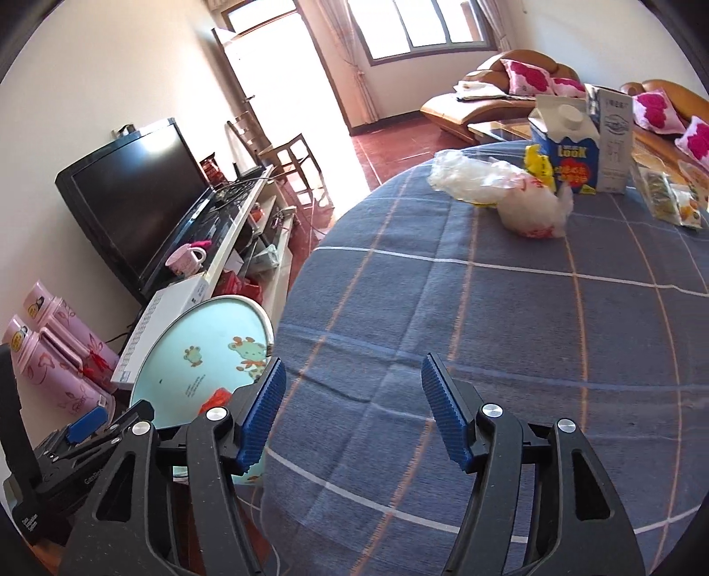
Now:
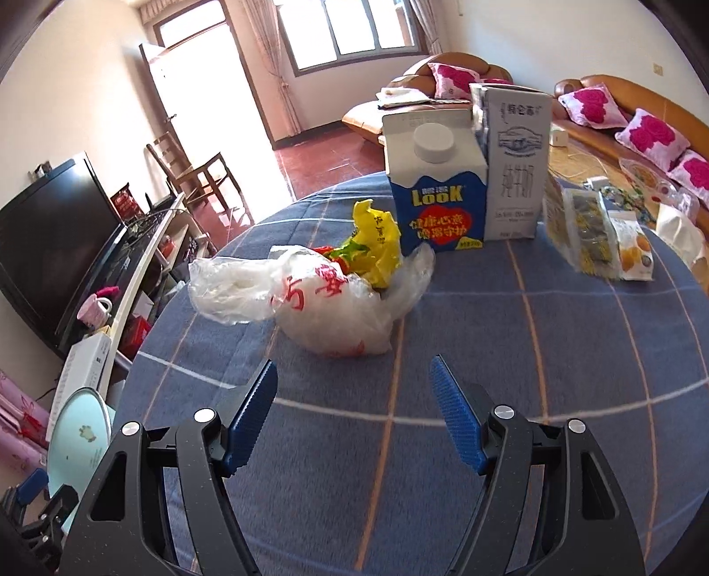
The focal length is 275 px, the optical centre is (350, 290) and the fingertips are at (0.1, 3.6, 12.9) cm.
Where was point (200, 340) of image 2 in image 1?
[403, 233]
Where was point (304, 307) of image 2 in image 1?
[526, 190]
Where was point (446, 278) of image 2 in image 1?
[580, 206]
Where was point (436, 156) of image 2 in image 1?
[573, 125]
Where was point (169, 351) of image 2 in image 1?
[366, 241]
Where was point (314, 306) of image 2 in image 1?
[530, 192]
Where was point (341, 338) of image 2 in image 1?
[542, 218]
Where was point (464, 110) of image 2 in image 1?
[580, 100]
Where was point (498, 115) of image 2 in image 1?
[604, 106]
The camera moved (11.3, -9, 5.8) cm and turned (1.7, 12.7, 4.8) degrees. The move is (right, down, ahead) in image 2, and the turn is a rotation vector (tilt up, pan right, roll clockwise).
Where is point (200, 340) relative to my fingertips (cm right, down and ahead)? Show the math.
Match in image 1: (403, 233)
Lens distortion: too large to triangulate
Depth by eye ≈ 20.2 cm
Right of the camera ≈ -12.5 cm
Down from the camera ≈ 4.2 cm
Offset = (right, down, depth) − fingertips = (-12.5, 4.2, 20.2) − (0.1, 3.6, 12.9) = (-12.6, 0.6, 7.3) cm
Would the fingertips close on that exact spot? no
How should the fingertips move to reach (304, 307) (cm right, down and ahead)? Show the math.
Match in image 1: (526, 190)
Lens distortion: too large to triangulate
Depth by eye ≈ 14.1 cm
Right of the camera = (x − centre x) × depth / focal length = (304 − 350) × 14.1 / 275 = -2.4 cm
Down from the camera = (y − centre y) × depth / focal length = (307 − 290) × 14.1 / 275 = 0.9 cm
Offset = (right, down, depth) − fingertips = (-2.4, 0.9, 14.1) − (0.1, 3.6, 12.9) = (-2.5, -2.7, 1.2) cm
Would the fingertips close on that exact spot? no
